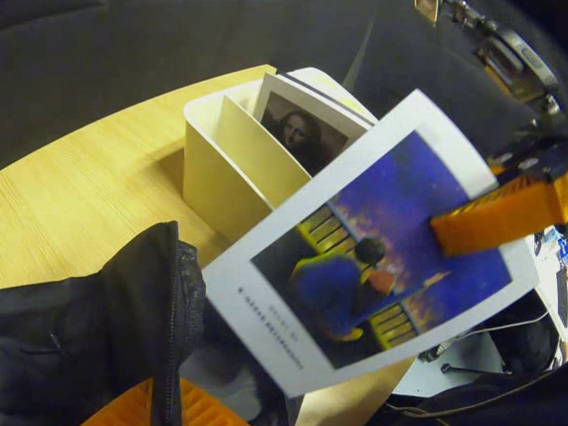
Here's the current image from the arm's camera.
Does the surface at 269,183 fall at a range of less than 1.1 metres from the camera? yes
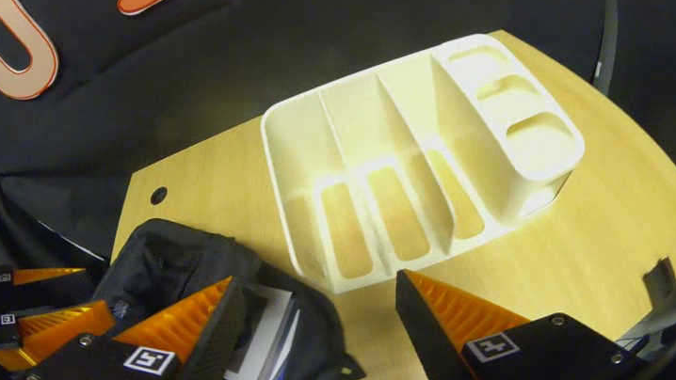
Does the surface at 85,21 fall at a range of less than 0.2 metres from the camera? no
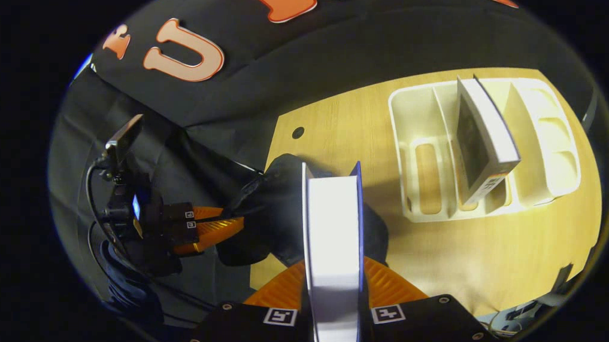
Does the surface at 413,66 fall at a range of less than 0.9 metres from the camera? yes
